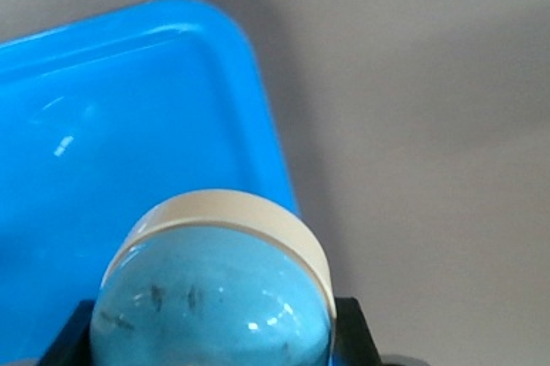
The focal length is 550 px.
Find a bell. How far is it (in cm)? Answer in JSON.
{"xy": [216, 325], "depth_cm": 12.0}
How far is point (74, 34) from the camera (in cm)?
25.8
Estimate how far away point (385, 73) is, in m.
0.285
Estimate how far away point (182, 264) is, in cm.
12.7
